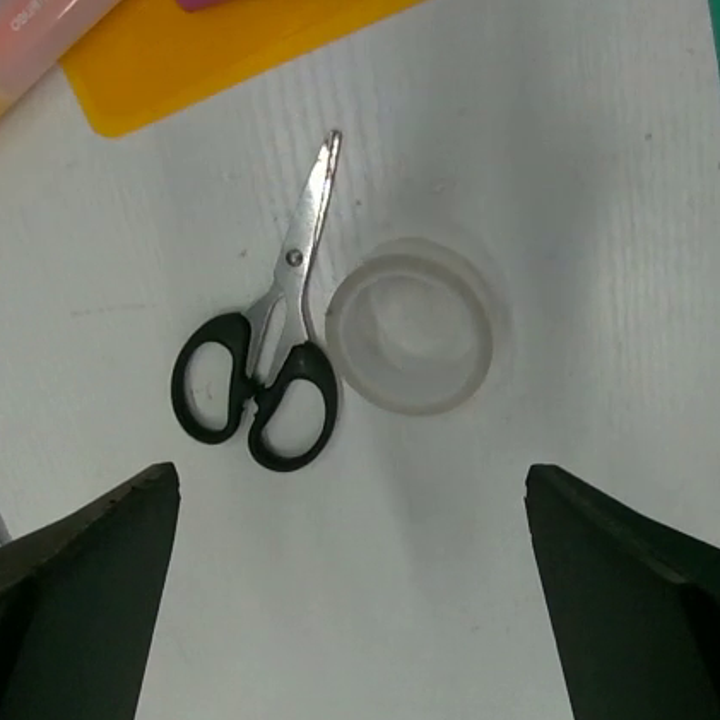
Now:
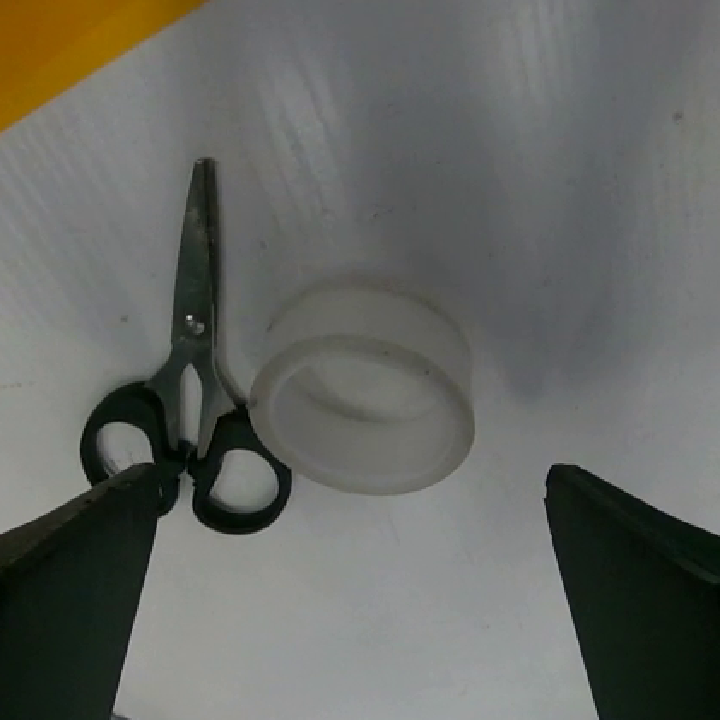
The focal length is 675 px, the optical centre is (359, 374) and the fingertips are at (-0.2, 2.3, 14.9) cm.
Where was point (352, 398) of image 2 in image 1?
[404, 326]
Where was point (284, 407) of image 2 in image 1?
[352, 322]
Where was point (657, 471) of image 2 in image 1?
[635, 448]
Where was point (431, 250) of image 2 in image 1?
[476, 219]
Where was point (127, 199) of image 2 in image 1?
[270, 157]
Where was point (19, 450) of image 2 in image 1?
[121, 371]
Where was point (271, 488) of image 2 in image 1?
[318, 424]
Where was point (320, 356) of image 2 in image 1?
[388, 275]
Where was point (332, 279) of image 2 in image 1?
[403, 234]
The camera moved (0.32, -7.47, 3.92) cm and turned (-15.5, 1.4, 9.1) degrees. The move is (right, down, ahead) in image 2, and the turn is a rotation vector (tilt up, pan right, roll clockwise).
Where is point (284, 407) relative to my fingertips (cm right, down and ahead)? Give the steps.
In image 1: (352, 322)
Lens distortion: small
With the camera's turn undone = (352, 322) rotated by (15.5, -1.4, -9.1) degrees = (311, 134)
Disparity in y = 134 - 407 = -273 px
Pixels from centre = 134 - 374 = -240 px
Depth = (focal length * move down - pixels from centre * move ahead) / disparity = (675 * (-7.47) - (-240) * 3.92) / (-273) = (-5042.25 - (-940.8)) / (-273) = -4101.45 / (-273) = 15.0 cm
Right of the camera = (x - centre x) * depth / focal length = (284 - 359) * 15.0 / 675 = -1.7 cm
Down from the camera = (y - centre y) * depth / focal length = (407 - 374) * 15.0 / 675 = 0.7 cm
Offset = (right, down, depth) - fingertips = (-1.7, 0.7, 15.0) - (-0.2, 2.3, 14.9) = (-1.5, -1.6, 0.1) cm
Would the fingertips close on that exact spot? maybe
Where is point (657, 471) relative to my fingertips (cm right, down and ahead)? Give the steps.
In image 1: (635, 448)
Lens distortion: small
With the camera's turn undone = (635, 448) rotated by (15.5, -1.4, -9.1) degrees = (614, 221)
Disparity in y = 221 - 471 = -250 px
Pixels from centre = 221 - 374 = -153 px
Depth = (focal length * move down - pixels from centre * move ahead) / disparity = (675 * (-7.47) - (-153) * 3.92) / (-250) = (-5042.25 - (-599.76)) / (-250) = -4442.49 / (-250) = 17.8 cm
Right of the camera = (x - centre x) * depth / focal length = (657 - 359) * 17.8 / 675 = 7.9 cm
Down from the camera = (y - centre y) * depth / focal length = (471 - 374) * 17.8 / 675 = 2.6 cm
Offset = (right, down, depth) - fingertips = (7.9, 2.6, 17.8) - (-0.2, 2.3, 14.9) = (8.1, 0.3, 2.9) cm
Would the fingertips close on that exact spot? no
